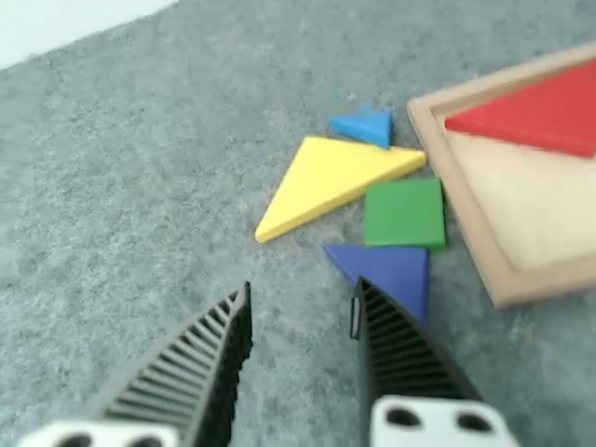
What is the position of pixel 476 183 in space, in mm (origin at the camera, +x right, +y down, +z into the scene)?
(79, -19, 186)

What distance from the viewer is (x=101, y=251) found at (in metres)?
0.231

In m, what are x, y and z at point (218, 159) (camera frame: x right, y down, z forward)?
(-0.045, -0.039, 0.241)

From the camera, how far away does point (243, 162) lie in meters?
0.234

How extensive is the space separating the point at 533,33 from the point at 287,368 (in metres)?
0.209

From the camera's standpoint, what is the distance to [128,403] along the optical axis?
0.080 m

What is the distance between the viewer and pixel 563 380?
14.5cm

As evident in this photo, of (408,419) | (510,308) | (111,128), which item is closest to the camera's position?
(408,419)

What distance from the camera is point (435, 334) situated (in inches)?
6.43

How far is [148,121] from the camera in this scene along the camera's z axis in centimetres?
27.5

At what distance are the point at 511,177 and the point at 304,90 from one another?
0.125 metres

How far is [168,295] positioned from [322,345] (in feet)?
0.268

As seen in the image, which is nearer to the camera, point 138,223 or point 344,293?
point 344,293

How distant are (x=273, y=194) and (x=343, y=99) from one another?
69mm

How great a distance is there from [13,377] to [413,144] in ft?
0.749

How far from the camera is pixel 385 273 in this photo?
0.560 ft

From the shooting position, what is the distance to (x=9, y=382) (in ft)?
0.676

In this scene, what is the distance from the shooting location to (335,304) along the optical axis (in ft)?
0.588

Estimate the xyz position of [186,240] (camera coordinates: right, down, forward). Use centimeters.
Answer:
(-5.8, 0.7, 21.8)

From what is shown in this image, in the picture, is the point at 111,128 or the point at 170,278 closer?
the point at 170,278

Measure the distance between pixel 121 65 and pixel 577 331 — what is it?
13.03 inches

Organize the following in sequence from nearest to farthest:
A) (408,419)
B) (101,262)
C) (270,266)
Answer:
(408,419)
(270,266)
(101,262)
